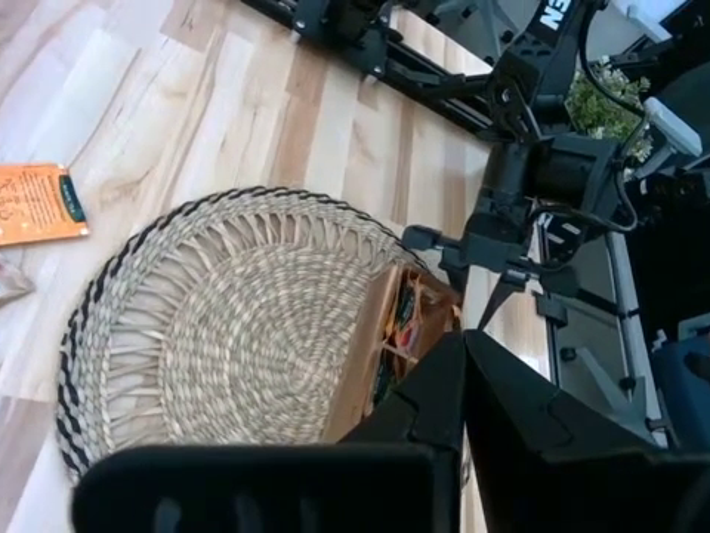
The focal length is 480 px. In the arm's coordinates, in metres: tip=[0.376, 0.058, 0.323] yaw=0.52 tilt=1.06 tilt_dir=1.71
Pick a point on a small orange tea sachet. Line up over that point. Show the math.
Small orange tea sachet: at (12, 205)
Going straight down, the gripper lands at: (182, 511)
Gap right in the picture ≈ -0.171 m
Gap up in the picture ≈ 0.188 m
Picture right, in the arm's axes = (cos(yaw), sin(yaw)) = (cos(0.52), sin(0.52)) = (0.868, 0.497)
Picture up, in the arm's axes = (-sin(yaw), cos(yaw)) = (-0.497, 0.868)
Move = gap right · picture right + gap up · picture up = -0.171 · (0.868, 0.497) + 0.188 · (-0.497, 0.868) = (-0.242, 0.078) m
Goal = tip + move = (0.376, 0.058) + (-0.242, 0.078) = (0.134, 0.136) m
Distance to move = √((-0.242)² + 0.078²) = 0.254 m
Lined up to begin with (within 0.02 m)? 0.254 ≥ 0.02, so no
